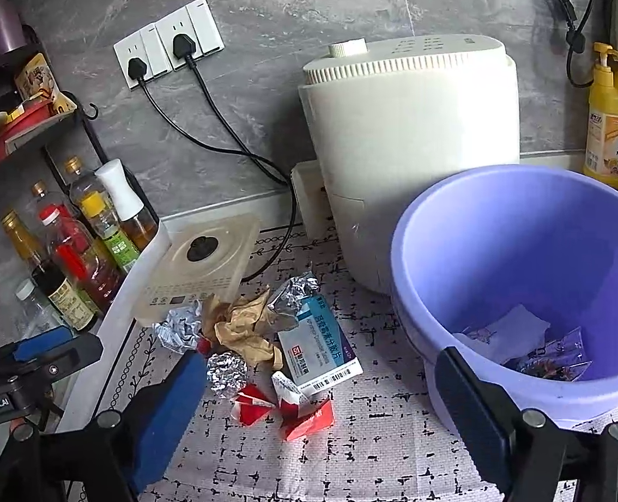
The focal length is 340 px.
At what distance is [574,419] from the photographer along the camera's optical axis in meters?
0.094

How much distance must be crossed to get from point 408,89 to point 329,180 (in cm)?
12.3

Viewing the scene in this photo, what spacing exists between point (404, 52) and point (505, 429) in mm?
270

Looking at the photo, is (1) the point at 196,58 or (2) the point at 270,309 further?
(1) the point at 196,58

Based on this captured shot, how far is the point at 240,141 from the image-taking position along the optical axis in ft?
1.609

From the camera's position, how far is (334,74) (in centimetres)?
23.3

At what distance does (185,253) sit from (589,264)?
1.784ft

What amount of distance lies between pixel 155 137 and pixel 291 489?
54.0cm

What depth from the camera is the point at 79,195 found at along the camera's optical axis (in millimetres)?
479

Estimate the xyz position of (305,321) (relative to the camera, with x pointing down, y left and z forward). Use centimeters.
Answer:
(7.5, 0.4, 35.1)

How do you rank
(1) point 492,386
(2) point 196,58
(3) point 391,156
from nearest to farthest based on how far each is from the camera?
(1) point 492,386, (3) point 391,156, (2) point 196,58

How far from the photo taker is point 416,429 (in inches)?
9.81

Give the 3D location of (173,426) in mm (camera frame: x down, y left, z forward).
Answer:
(52, 41, 84)

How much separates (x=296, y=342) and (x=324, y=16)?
40.8cm

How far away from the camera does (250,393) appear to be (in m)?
0.314

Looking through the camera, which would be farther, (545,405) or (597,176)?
(597,176)

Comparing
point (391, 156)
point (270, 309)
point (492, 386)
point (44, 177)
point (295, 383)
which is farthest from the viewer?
point (44, 177)

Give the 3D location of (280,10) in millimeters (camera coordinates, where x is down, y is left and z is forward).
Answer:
(-324, 41, 366)

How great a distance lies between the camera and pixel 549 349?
226 millimetres

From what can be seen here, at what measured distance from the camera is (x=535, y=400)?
10.0 cm

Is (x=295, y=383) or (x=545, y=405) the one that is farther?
(x=295, y=383)

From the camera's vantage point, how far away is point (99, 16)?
0.360m

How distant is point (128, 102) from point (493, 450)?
60.8 centimetres
